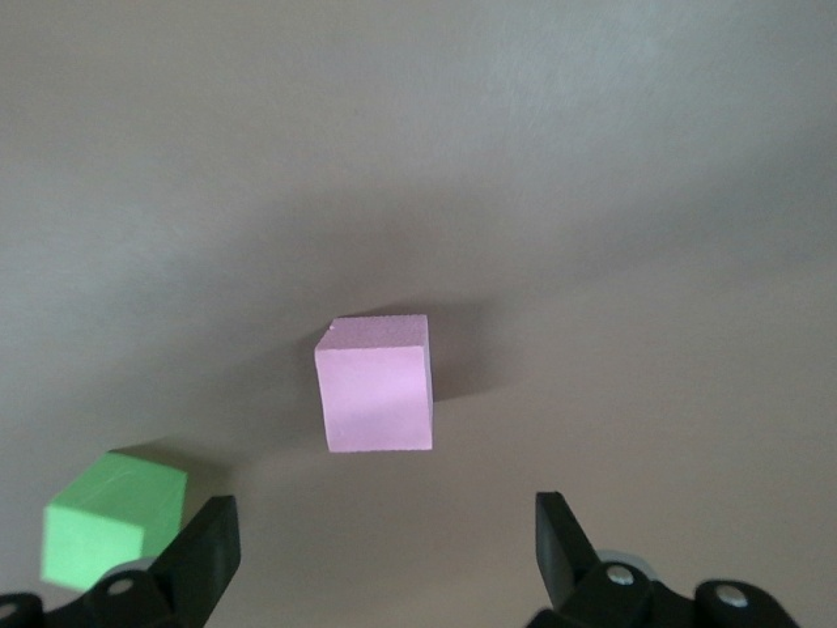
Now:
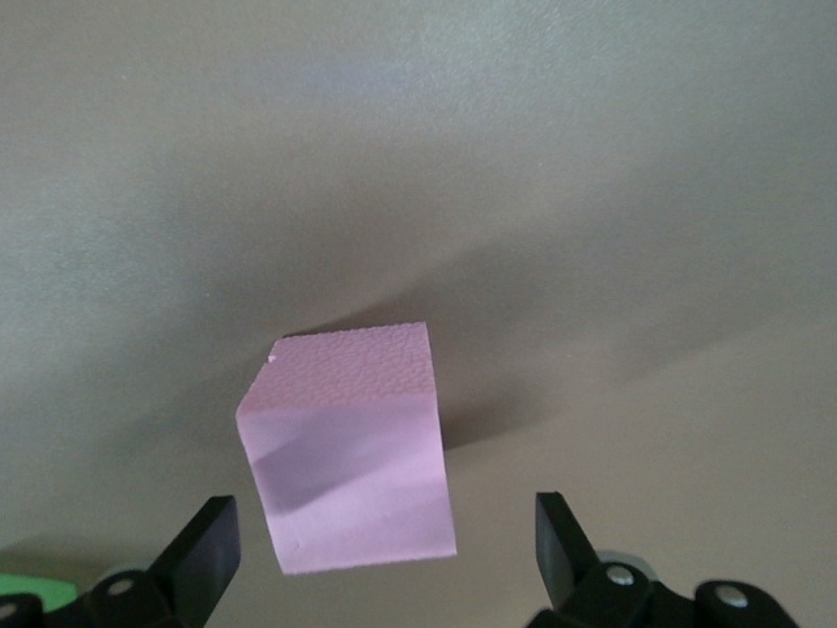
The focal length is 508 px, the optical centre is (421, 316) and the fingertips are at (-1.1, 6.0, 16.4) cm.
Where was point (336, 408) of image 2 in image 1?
[369, 351]
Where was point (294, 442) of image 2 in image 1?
[344, 369]
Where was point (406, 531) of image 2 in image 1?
[402, 430]
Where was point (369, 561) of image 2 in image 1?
[379, 449]
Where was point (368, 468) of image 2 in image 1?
[383, 388]
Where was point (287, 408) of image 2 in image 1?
[342, 349]
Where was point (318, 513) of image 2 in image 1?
[353, 414]
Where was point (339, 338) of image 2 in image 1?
[372, 320]
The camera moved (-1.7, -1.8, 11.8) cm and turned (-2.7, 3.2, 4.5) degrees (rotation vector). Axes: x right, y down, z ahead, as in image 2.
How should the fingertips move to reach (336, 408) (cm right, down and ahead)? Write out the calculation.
Same point in image 1: (369, 351)
Lens distortion: small
Without the rotation = (369, 351) rotated by (2.7, -3.2, -4.5) degrees = (342, 332)
Disparity in y = 332 - 408 = -76 px
Pixels from centre = 332 - 316 = 16 px
Depth = (focal length · move down - pixels from centre · move ahead) / disparity = (508 · (-1.8) - 16 · 11.8) / (-76) = (-914.4 - 188.8) / (-76) = -1103.2 / (-76) = 14.5 cm
Right of the camera = (x - centre x) · depth / focal length = (336 - 421) · 14.5 / 508 = -2.4 cm
Down from the camera = (y - centre y) · depth / focal length = (408 - 316) · 14.5 / 508 = 2.6 cm
Offset = (right, down, depth) - fingertips = (-2.4, 2.6, 14.5) - (-1.1, 6.0, 16.4) = (-1.3, -3.4, -1.9) cm
Between the fingers? no
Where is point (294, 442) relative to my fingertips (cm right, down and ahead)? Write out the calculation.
Same point in image 1: (344, 369)
Lens distortion: small
Without the rotation = (344, 369) rotated by (2.7, -3.2, -4.5) degrees = (319, 352)
Disparity in y = 352 - 442 = -90 px
Pixels from centre = 352 - 316 = 36 px
Depth = (focal length · move down - pixels from centre · move ahead) / disparity = (508 · (-1.8) - 36 · 11.8) / (-90) = (-914.4 - 424.8) / (-90) = -1339.2 / (-90) = 14.9 cm
Right of the camera = (x - centre x) · depth / focal length = (294 - 421) · 14.9 / 508 = -3.7 cm
Down from the camera = (y - centre y) · depth / focal length = (442 - 316) · 14.9 / 508 = 3.7 cm
Offset = (right, down, depth) - fingertips = (-3.7, 3.7, 14.9) - (-1.1, 6.0, 16.4) = (-2.6, -2.3, -1.5) cm
Between the fingers? no
